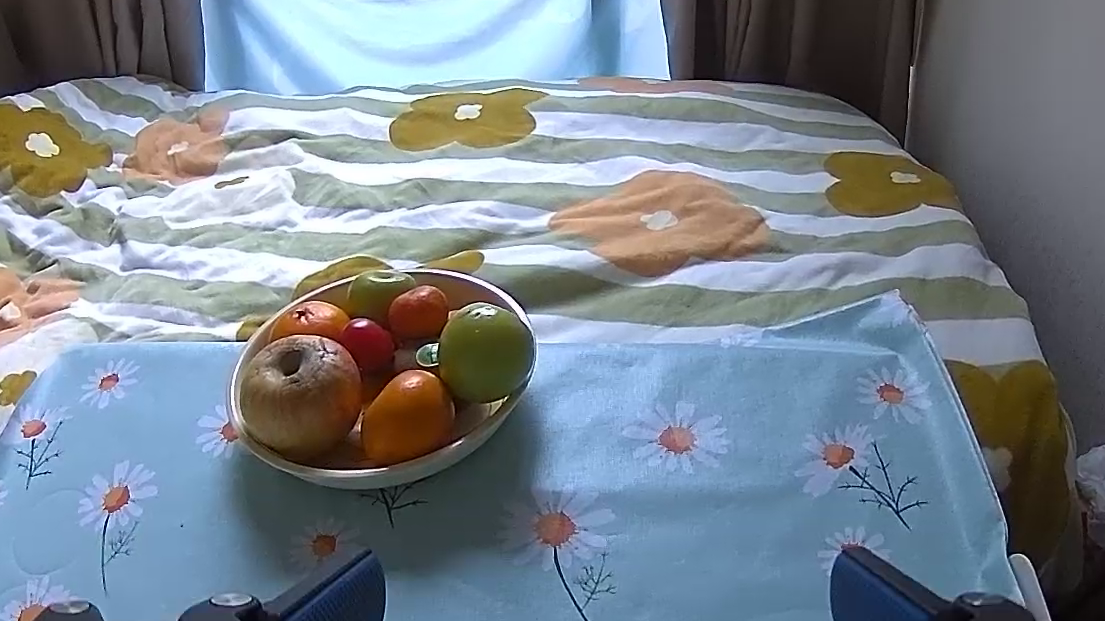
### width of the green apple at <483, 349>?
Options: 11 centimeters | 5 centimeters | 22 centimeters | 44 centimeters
5 centimeters

